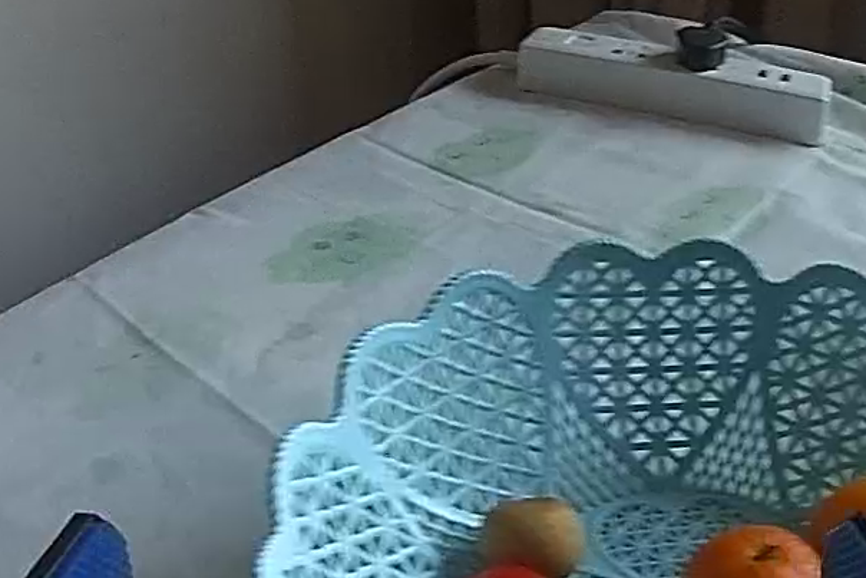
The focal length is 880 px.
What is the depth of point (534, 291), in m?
0.267
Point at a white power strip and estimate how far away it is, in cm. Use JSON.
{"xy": [592, 66], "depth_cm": 50.6}
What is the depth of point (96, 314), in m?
0.335
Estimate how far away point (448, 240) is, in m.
0.385
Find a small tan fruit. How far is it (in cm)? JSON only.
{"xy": [536, 532], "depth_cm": 22.1}
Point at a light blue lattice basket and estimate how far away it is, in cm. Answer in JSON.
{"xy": [680, 390], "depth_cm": 27.3}
